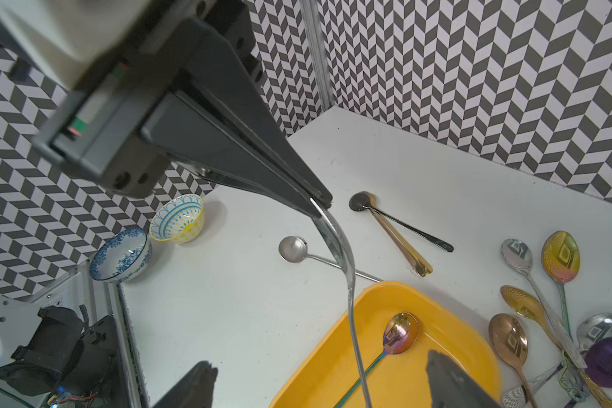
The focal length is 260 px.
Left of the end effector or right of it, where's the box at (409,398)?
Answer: For the box at (409,398), it's right.
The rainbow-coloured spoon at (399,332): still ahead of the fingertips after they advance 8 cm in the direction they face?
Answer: Yes.
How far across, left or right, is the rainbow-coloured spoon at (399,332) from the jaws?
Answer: Maybe 12.1 cm right.
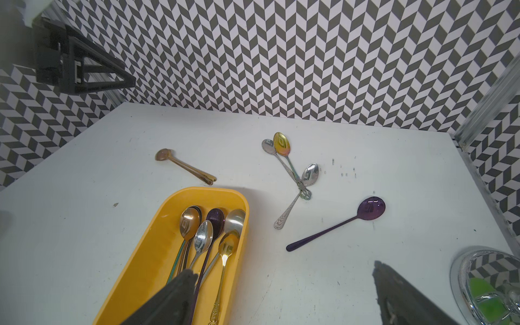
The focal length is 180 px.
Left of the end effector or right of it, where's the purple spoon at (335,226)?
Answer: For the purple spoon at (335,226), it's right.
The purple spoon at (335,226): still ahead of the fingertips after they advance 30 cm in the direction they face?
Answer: No.
